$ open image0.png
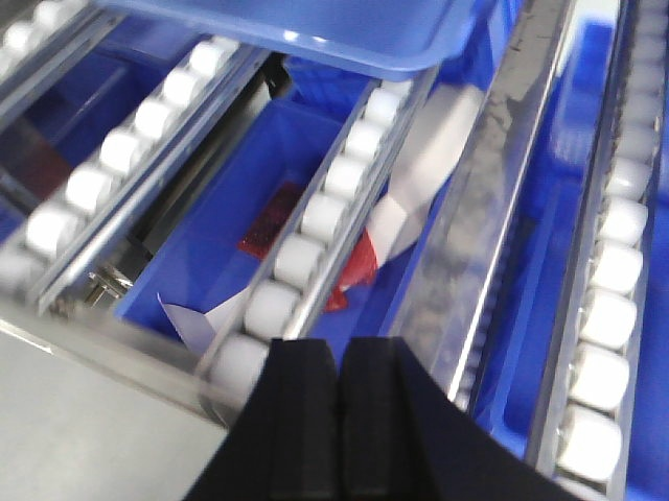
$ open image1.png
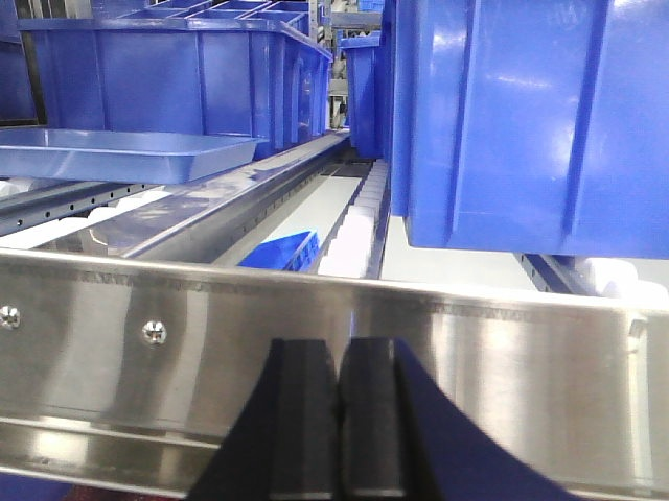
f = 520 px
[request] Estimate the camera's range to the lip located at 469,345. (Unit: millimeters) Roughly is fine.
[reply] 184 millimeters
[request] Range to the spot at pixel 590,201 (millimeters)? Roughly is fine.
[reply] 298 millimeters
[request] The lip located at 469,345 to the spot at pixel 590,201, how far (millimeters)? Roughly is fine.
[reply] 161 millimeters
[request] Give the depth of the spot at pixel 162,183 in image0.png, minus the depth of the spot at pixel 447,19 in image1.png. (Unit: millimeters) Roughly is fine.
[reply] 82 millimeters
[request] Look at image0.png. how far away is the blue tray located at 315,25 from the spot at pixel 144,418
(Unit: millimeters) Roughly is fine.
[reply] 970 millimeters
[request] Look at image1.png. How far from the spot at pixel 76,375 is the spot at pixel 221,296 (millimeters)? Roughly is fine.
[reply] 64 millimeters
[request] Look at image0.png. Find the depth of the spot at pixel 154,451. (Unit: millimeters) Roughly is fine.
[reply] 1025 millimeters
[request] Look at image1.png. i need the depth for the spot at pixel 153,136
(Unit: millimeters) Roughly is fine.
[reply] 628 millimeters
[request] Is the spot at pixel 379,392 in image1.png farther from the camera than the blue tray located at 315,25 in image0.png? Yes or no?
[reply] No
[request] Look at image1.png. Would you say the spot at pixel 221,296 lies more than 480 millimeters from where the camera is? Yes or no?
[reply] No
